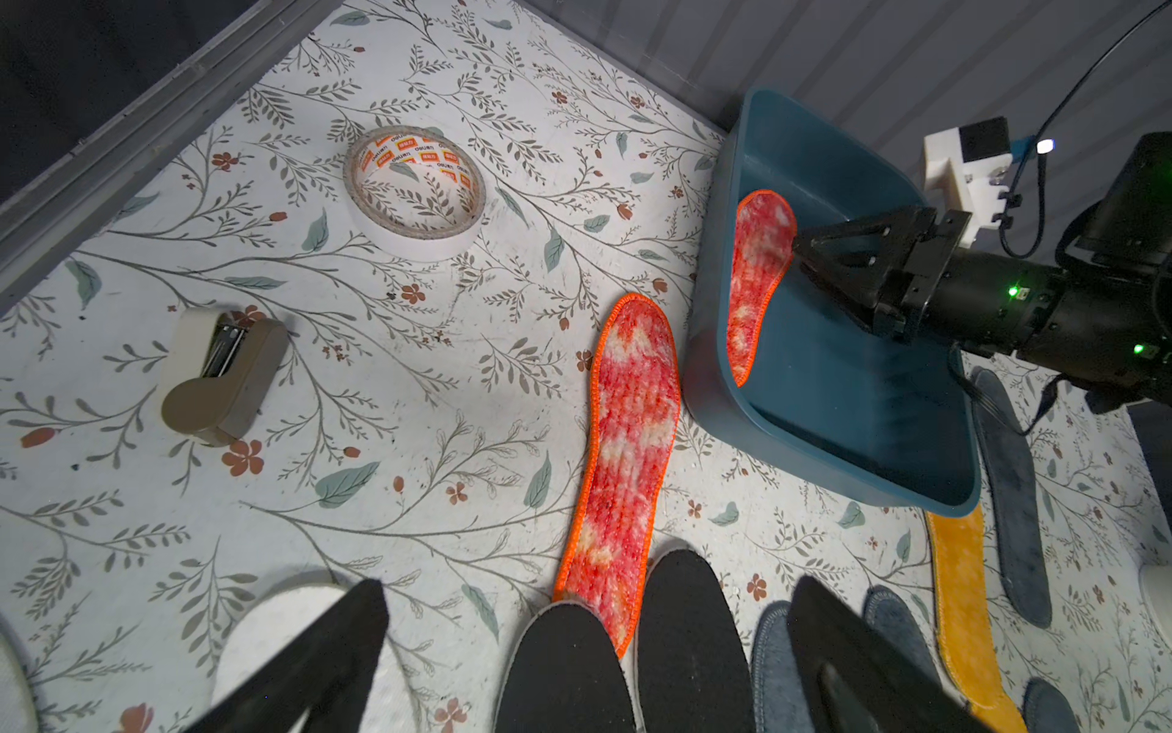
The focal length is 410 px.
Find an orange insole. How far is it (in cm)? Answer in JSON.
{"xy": [632, 372], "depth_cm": 31.0}
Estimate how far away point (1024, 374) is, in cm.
53.5
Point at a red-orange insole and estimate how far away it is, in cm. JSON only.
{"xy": [766, 225], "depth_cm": 40.7}
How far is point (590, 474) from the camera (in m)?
0.272
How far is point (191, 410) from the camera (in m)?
0.190
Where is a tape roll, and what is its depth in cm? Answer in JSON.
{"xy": [412, 179], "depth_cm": 30.6}
